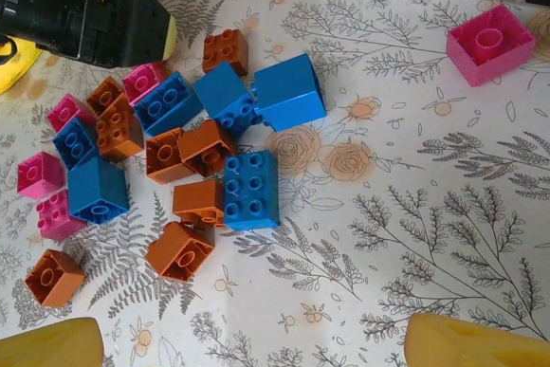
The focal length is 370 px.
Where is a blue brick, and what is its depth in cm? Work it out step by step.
Pixel: (251, 174)
Edge pixels: (249, 153), (252, 228)
Span in pixels = √((252 − 249)² + (228 − 153)²) = 75 px
True span ≈ 4.9 cm
Depth = focal length × true span / span in pixels = 370 × 4.9 / 75 = 24.2 cm
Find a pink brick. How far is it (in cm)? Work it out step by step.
Pixel: (491, 44)
Edge pixels: (475, 17), (505, 72)
Span in pixels = √((505 − 475)² + (72 − 17)²) = 63 px
True span ≈ 3.6 cm
Depth = focal length × true span / span in pixels = 370 × 3.6 / 63 = 21.1 cm
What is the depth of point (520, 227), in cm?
18.9
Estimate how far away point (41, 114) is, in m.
0.392
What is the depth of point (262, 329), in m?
0.225
